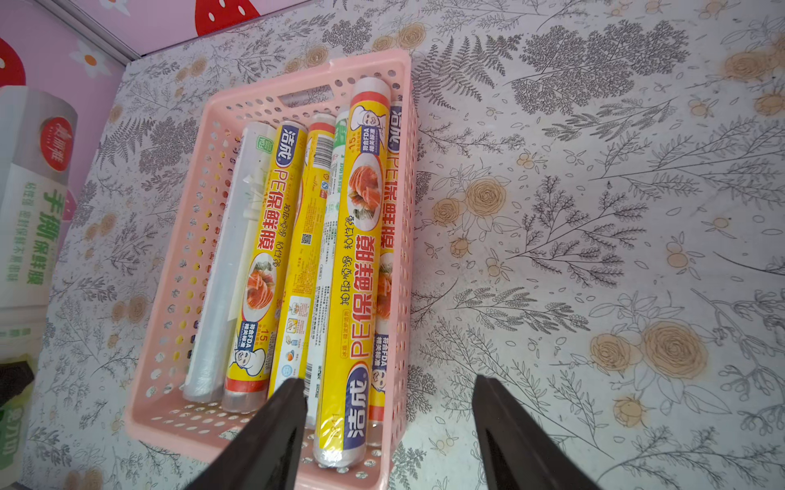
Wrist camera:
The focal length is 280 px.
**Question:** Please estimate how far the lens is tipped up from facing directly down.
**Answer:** 23°

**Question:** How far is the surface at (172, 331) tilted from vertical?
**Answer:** 18°

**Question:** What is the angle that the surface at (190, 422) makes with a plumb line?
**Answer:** 5°

